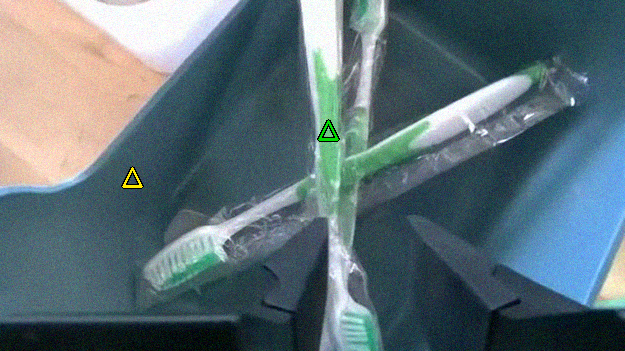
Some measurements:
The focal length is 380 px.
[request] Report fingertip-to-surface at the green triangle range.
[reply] 42 mm.
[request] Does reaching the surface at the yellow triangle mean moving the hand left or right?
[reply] Left.
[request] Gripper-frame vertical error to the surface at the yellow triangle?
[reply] Up 6 mm.
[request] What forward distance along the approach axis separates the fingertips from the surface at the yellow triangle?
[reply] 25 mm.
